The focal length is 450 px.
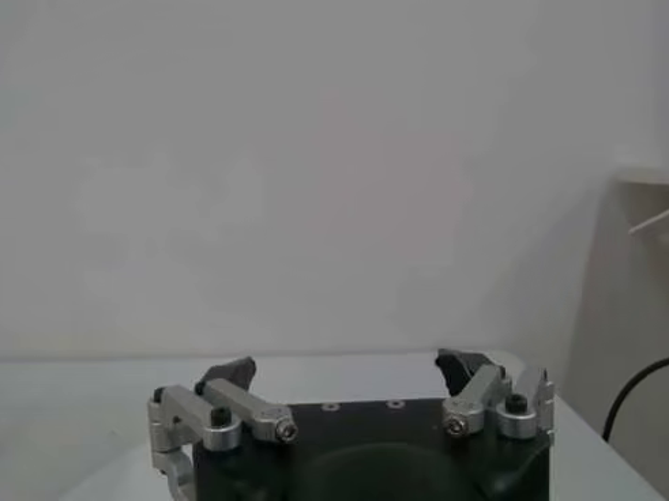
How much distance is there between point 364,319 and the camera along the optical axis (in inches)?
21.35

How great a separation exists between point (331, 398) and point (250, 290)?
16.5cm

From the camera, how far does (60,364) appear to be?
528mm

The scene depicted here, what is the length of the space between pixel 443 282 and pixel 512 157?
6.31 inches

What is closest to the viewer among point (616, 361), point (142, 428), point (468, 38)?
point (142, 428)

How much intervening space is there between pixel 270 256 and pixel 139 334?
190mm

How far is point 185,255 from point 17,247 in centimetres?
19.8

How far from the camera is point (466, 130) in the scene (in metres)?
0.497

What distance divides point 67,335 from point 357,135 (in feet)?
1.387

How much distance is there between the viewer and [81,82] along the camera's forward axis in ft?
1.576

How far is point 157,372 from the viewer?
508 millimetres

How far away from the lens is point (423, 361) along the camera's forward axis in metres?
0.527

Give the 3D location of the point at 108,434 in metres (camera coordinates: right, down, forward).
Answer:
(-0.199, 0.162, 0.385)

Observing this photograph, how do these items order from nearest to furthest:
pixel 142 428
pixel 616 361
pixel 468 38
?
pixel 142 428 < pixel 468 38 < pixel 616 361

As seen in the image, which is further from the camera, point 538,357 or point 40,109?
point 538,357

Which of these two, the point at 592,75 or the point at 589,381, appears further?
the point at 589,381

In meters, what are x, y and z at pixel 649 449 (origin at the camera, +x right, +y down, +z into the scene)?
(0.376, 0.239, 0.537)

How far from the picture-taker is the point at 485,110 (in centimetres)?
49.4

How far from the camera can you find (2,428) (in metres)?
0.396

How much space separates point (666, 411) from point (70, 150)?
0.745 metres

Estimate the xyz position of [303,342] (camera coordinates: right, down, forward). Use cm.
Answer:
(-3.9, 11.3, 54.7)

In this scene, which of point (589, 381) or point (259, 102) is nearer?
point (259, 102)

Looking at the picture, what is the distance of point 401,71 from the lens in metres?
0.484
